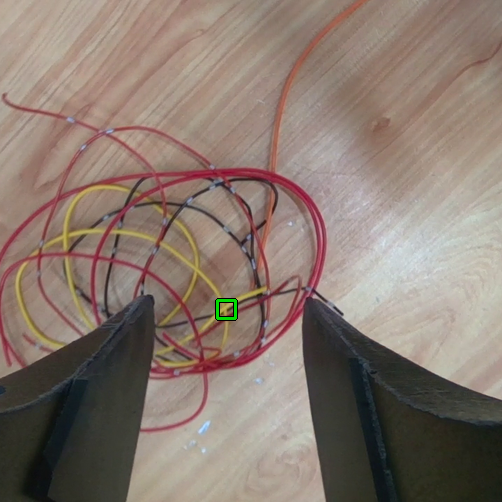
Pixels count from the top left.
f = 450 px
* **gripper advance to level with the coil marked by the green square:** 4.4 cm
